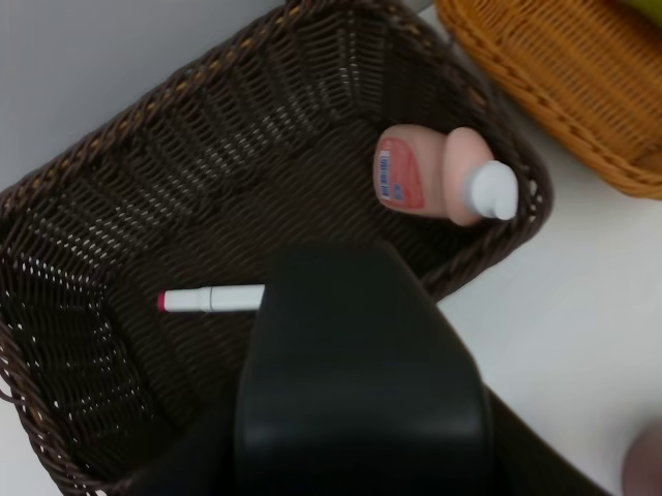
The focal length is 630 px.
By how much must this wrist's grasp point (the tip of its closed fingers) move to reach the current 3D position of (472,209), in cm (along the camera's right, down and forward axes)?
(6.5, -5.1, 19.3)

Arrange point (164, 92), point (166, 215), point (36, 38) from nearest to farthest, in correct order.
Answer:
1. point (36, 38)
2. point (164, 92)
3. point (166, 215)

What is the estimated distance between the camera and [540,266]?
0.401 meters

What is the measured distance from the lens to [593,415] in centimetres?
37.3

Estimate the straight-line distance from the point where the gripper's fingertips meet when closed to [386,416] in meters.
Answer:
0.041

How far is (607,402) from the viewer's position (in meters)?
0.374

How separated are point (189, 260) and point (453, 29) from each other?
229 mm

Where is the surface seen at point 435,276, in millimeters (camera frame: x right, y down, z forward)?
(49, 12, 307)

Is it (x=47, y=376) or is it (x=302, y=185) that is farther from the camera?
(x=302, y=185)

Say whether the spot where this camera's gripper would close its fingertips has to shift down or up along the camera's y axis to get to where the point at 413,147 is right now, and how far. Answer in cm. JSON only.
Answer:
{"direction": "up", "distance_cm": 8.9}

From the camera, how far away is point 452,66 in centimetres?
34.0

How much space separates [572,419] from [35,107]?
14.31 inches

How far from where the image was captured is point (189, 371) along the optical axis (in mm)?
413

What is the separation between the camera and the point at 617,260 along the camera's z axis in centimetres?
39.5

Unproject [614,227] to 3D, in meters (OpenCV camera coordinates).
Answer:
(0.176, -0.015, 0.400)

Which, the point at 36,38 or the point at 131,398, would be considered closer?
the point at 36,38

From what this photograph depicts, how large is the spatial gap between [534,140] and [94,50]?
0.280 metres

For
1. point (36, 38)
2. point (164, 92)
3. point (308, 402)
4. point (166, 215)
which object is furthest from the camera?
point (166, 215)

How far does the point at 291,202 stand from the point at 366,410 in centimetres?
36.0

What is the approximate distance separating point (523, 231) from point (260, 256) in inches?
7.43

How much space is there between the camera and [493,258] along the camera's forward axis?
1.007 ft

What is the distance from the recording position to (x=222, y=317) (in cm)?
42.1

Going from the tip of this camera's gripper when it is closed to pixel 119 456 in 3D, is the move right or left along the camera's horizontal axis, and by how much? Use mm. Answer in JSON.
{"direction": "left", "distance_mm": 122}

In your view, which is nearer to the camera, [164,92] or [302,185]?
[164,92]

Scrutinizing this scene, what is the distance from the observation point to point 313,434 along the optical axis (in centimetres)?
8.3

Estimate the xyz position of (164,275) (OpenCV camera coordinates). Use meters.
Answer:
(-0.119, 0.017, 0.437)

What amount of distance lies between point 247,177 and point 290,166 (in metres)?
0.031
